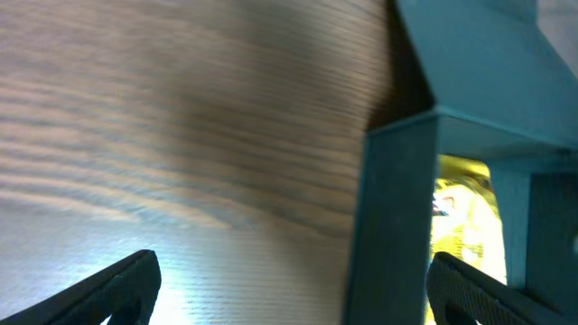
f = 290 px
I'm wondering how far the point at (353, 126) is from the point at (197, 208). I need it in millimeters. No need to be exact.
140
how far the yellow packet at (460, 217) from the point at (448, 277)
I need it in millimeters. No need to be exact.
151
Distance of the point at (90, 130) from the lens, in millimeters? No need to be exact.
187
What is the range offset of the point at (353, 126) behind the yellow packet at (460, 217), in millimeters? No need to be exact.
34
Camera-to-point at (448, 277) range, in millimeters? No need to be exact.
83
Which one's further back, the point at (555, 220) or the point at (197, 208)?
point at (555, 220)
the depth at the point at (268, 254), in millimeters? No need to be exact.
216
